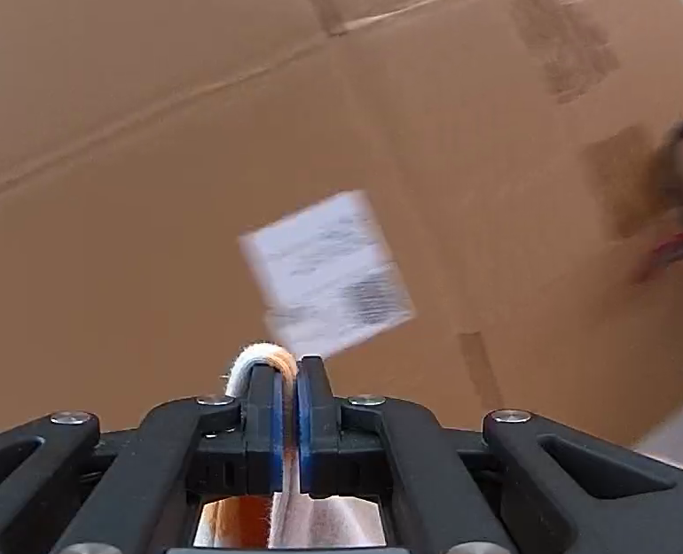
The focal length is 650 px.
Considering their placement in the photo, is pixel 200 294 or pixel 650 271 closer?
pixel 200 294

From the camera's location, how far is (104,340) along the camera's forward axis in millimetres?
391

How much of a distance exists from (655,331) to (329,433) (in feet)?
1.564

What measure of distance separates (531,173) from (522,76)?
2.75 inches

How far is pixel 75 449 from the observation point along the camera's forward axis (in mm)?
80

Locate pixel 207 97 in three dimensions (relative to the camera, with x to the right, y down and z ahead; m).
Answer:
(-0.082, -0.110, 0.391)

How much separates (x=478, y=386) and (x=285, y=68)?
9.90 inches

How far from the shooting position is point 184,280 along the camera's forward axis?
39.8 centimetres

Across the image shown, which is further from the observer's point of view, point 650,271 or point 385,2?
point 650,271

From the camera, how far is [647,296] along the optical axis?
0.493 metres

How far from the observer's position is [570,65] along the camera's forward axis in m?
0.460

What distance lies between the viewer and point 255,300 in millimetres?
409

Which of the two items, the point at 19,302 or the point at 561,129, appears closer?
the point at 19,302

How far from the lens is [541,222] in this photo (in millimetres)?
457

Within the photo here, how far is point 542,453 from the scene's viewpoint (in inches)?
3.22

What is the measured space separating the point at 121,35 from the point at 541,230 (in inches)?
12.35

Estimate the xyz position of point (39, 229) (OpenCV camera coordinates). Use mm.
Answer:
(-185, -26, 375)

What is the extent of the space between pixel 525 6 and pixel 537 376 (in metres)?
0.271

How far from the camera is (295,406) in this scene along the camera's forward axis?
0.116m

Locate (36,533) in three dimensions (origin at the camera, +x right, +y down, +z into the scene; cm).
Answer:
(-3.4, 3.0, 6.6)

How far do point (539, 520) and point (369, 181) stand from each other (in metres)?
0.361
